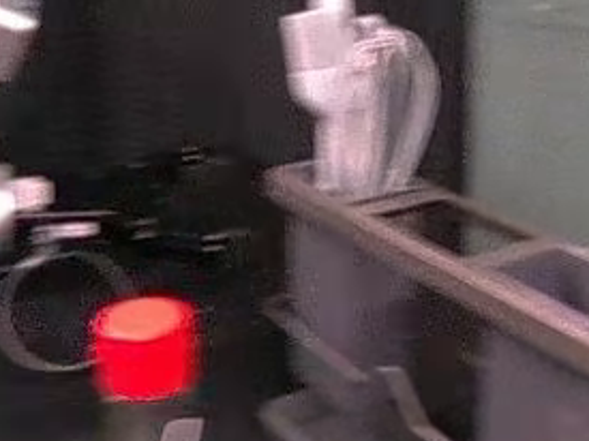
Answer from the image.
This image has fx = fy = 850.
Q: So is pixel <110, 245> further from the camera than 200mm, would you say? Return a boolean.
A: True
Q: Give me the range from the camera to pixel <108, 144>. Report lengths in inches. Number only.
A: 39.0
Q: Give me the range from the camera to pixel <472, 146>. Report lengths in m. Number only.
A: 1.111
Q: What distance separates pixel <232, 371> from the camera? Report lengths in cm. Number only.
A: 57.1
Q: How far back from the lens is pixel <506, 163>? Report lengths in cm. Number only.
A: 107.2
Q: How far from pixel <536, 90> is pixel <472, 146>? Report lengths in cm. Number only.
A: 13.5
